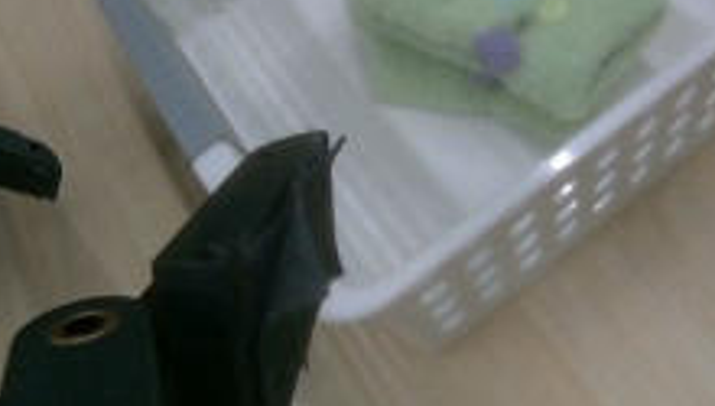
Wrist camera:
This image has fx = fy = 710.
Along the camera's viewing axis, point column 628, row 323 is 220 mm out.
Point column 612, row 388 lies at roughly 215 mm from the camera.
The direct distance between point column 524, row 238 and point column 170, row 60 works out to 114 mm.
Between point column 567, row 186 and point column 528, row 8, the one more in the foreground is point column 567, row 186.
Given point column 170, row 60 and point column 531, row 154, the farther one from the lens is point column 531, row 154.
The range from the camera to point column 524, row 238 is 195 mm.
